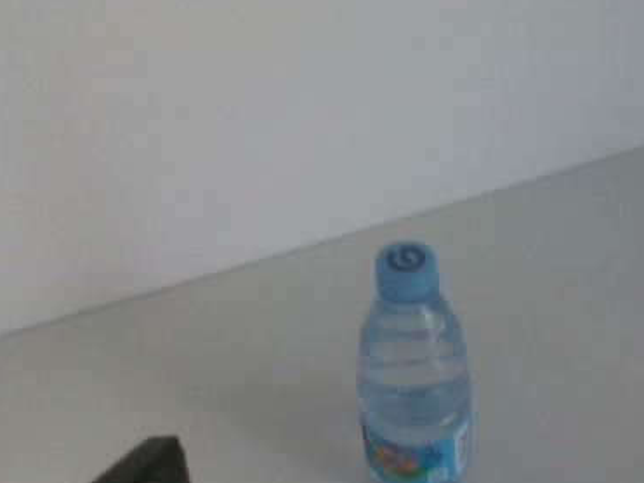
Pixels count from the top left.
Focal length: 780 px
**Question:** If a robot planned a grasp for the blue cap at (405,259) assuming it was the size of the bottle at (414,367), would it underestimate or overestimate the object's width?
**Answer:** overestimate

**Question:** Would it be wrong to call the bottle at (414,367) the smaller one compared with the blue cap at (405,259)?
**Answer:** yes

